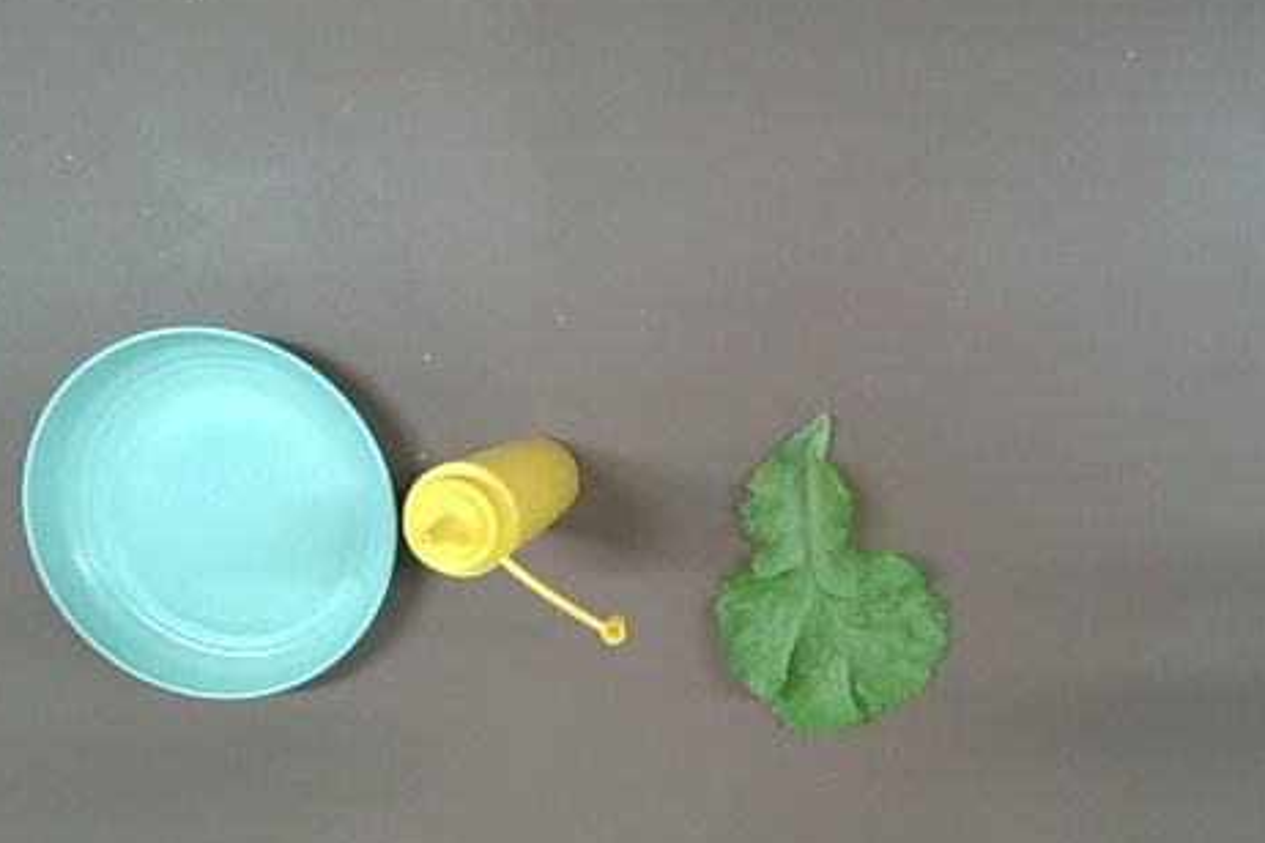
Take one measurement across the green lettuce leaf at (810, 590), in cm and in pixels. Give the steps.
Real size ≈ 14.0 cm
Opposite edges: (747, 489), (883, 708)
Size in pixels = sqrt((883 - 747)^2 + (708 - 489)^2) = 258 px
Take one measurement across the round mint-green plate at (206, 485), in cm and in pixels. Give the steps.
Real size ≈ 19.6 cm
Opposite edges: (209, 329), (209, 696)
Size in pixels = 696 - 329 = 367 px
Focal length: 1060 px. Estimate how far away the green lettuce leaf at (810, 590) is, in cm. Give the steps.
Depth = focal length * real size / size in pixels = 1060 * 14.0 / 258 = 57.5 cm
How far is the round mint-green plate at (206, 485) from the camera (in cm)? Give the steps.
Depth = focal length * real size / size in pixels = 1060 * 19.6 / 367 = 56.6 cm
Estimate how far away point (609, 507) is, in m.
0.568
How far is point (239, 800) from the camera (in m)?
0.603
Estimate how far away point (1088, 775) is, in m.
0.585
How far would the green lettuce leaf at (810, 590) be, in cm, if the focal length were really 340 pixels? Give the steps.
Depth = focal length * real size / size in pixels = 340 * 14.0 / 258 = 18.4 cm
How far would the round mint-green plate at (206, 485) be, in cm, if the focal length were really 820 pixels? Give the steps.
Depth = focal length * real size / size in pixels = 820 * 19.6 / 367 = 43.8 cm
